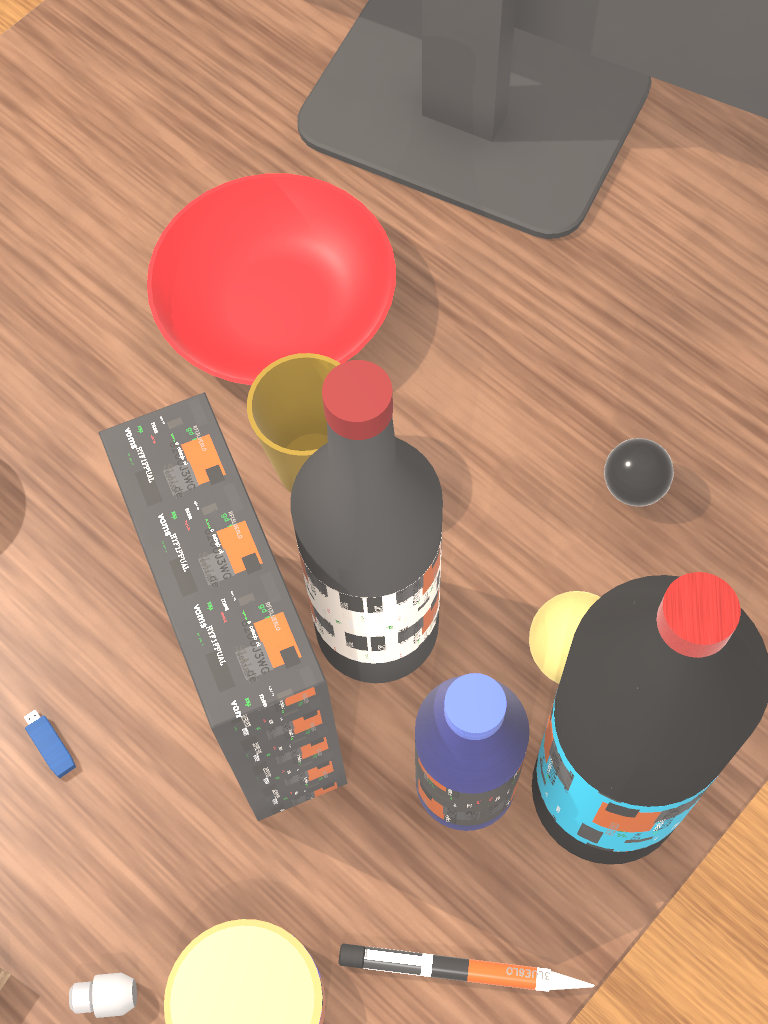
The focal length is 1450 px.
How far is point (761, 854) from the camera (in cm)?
172.4
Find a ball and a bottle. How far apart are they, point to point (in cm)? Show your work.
Ball: pixel (638, 472), depth ~ 88.3 cm
Bottle: pixel (369, 533), depth ~ 68.7 cm
Offset across the image ~ 16.6 cm
Depth offset = 88.3 - 68.7 = 19.6 cm
Straight-line distance = sqrt(offset across the image**2 + depth offset**2) = sqrt(16.6**2 + 19.6**2) = 25.7 cm
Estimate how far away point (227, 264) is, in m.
0.99
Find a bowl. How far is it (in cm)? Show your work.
Location: (270, 275)
Opposite edges: (149, 305), (390, 246)
Apparent size = sqrt((390 - 149)**2 + (305 - 246)**2) = 248 px
Physical size ~ 16.3 cm
Depth = focal length * physical size / apparent size = 1450 * 16.3 / 248 = 95.3 cm
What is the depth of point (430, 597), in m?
0.79
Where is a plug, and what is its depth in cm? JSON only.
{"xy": [49, 744], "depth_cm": 85.7}
